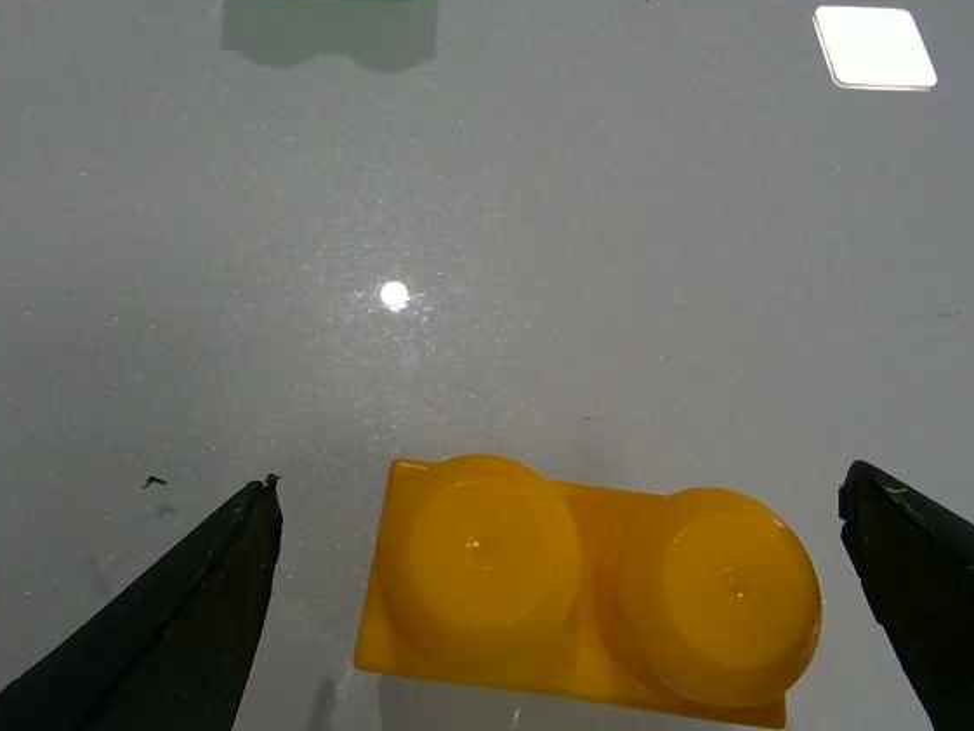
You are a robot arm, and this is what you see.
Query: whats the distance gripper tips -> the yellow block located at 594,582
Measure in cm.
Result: 1.7 cm
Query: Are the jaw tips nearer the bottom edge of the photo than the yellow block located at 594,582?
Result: no
